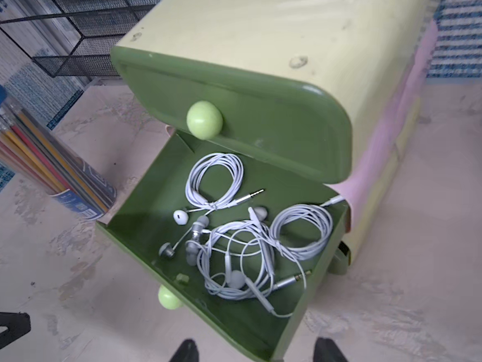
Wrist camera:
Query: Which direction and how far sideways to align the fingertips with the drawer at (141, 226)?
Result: Left 127 millimeters.
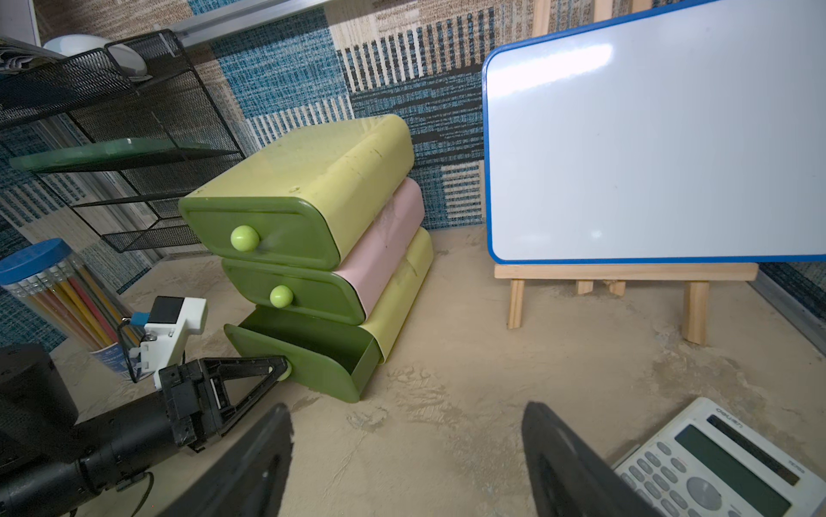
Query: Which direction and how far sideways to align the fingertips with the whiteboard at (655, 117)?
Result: Right 225 millimeters.
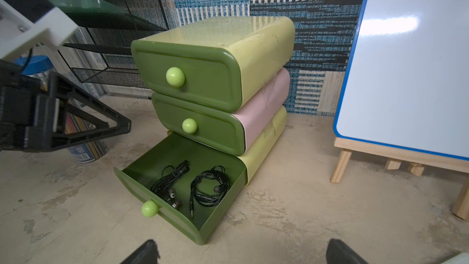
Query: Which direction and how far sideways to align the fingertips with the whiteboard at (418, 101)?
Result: Right 249 millimeters.
